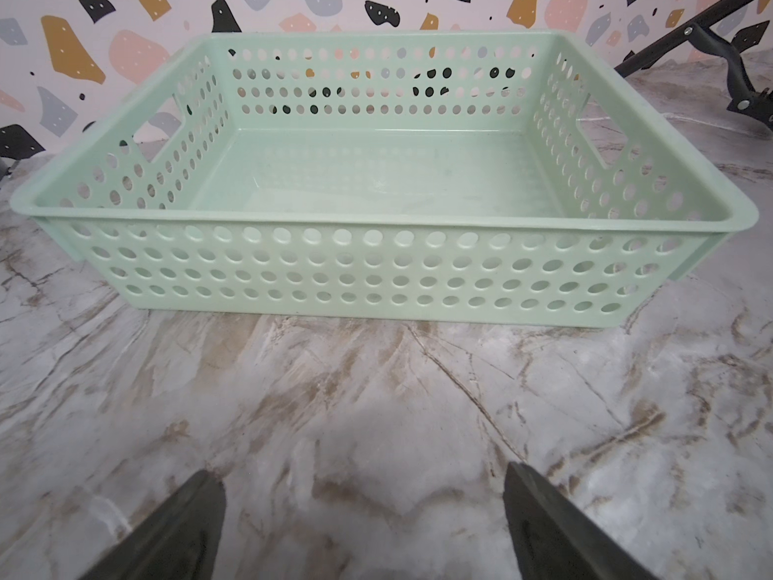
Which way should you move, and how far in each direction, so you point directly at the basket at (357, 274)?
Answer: Left by 0.4 centimetres, then up by 1.8 centimetres
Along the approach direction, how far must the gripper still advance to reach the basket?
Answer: About 9.7 centimetres
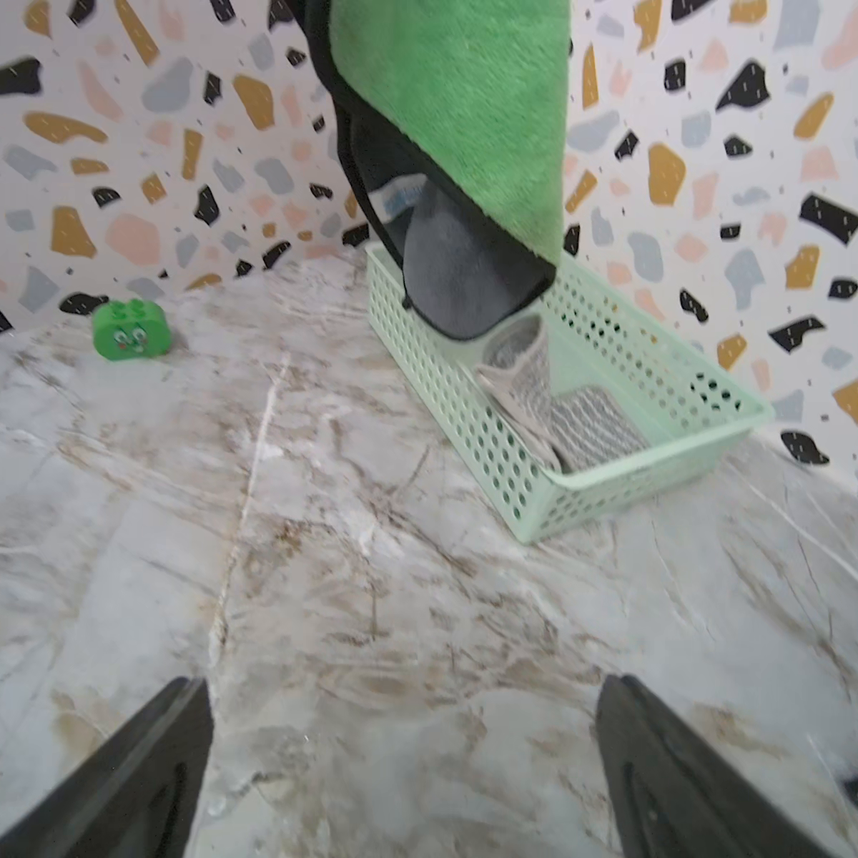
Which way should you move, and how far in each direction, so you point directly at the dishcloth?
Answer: Right by 2.5 centimetres, then up by 10.9 centimetres
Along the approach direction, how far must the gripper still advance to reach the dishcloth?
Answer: About 18.7 centimetres
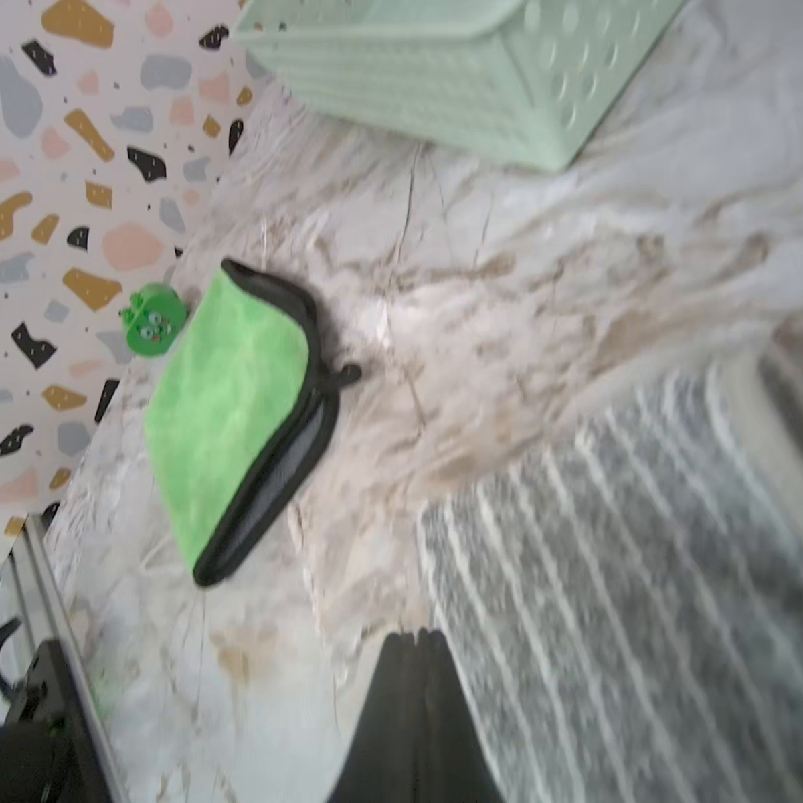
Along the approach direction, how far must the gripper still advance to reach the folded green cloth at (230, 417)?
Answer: About 19.1 centimetres
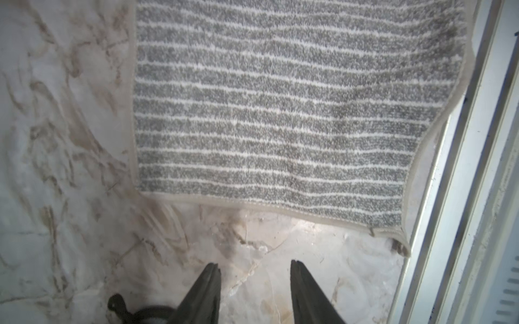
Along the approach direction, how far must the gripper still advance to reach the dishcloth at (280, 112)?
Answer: About 9.2 centimetres
